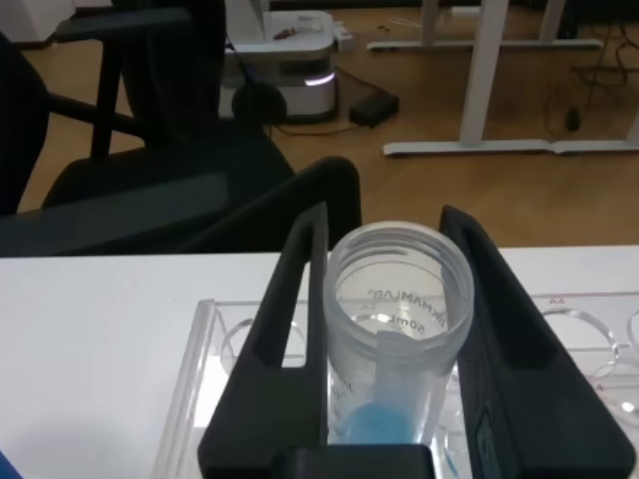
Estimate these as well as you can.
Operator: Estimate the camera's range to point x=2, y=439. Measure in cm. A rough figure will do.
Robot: 22 cm
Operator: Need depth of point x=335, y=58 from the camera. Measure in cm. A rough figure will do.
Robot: 225 cm
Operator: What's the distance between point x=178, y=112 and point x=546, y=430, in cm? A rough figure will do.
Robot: 133 cm
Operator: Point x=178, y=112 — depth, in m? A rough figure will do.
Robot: 1.28 m
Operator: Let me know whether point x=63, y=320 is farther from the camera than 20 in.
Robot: no
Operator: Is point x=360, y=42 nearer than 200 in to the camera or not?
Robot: yes
